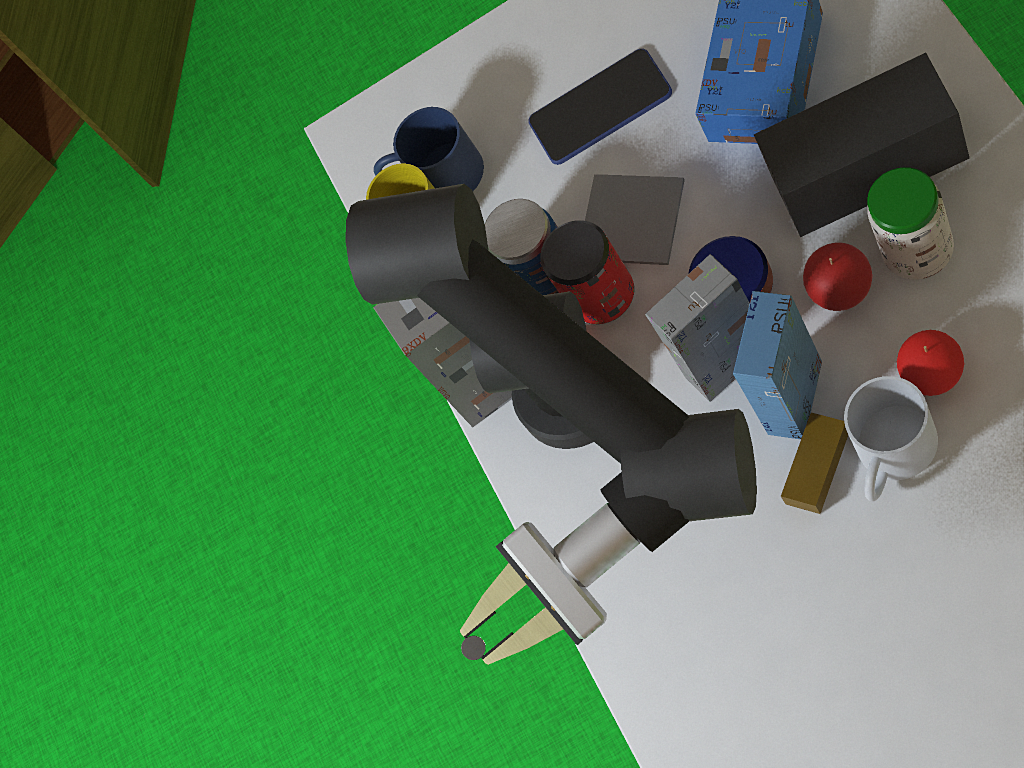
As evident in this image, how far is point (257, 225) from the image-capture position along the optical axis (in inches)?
132.23

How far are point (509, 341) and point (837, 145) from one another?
0.534 metres

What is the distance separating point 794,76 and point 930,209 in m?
0.254

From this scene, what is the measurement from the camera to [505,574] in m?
1.725

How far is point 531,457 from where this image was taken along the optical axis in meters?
2.146

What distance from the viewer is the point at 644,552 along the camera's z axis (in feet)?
6.776

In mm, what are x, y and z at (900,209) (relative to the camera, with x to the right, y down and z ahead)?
(381, -171, 1986)

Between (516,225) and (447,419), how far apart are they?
999 mm

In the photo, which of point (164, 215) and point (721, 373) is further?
point (164, 215)

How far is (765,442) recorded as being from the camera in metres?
2.069

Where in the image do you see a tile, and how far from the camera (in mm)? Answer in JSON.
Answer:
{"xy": [637, 215], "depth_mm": 2208}

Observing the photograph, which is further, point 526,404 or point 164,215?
point 164,215

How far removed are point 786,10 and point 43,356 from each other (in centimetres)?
166.6

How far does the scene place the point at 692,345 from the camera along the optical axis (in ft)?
6.542

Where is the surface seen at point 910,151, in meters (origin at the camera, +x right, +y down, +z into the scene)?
(0.406, -0.237, 2.064)

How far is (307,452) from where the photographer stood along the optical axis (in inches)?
124.64

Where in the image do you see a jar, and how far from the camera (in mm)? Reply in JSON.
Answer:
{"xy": [910, 223], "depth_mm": 1977}

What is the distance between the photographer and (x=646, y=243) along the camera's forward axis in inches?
86.29

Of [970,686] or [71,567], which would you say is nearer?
[970,686]
